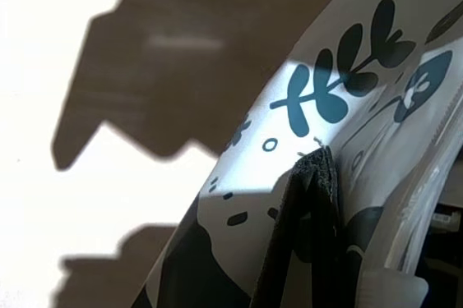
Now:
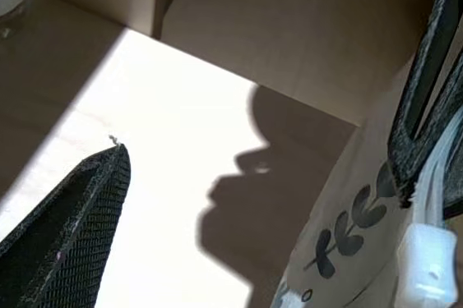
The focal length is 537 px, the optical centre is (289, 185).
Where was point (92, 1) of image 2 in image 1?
out of view
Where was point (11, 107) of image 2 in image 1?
out of view
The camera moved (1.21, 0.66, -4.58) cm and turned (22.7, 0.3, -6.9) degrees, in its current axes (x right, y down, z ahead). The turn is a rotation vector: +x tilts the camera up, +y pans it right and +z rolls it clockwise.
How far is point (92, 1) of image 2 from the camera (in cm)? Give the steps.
Same point in image 1: out of view, so can't triangulate
Depth by eye: about 32.9 cm
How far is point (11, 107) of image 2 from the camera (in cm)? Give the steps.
Same point in image 1: out of view, so can't triangulate
Depth by eye: about 29.0 cm
